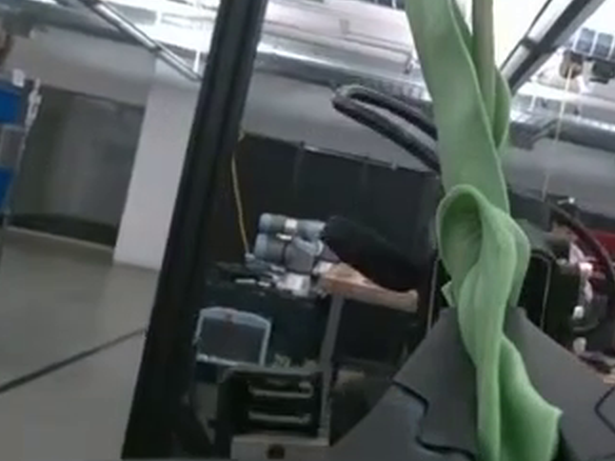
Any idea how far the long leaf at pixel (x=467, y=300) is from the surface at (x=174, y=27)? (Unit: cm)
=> About 535.7 centimeters, straight-line.
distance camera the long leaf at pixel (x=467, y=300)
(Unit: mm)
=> Estimated at 89 millimeters.
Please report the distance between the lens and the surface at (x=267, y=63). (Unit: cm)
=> Estimated at 494.2 centimeters.
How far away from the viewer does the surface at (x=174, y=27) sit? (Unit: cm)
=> About 509.1 centimeters from the camera.
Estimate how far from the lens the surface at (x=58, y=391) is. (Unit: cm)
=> Roughly 340.3 centimeters.
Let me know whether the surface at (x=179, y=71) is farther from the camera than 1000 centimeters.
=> no
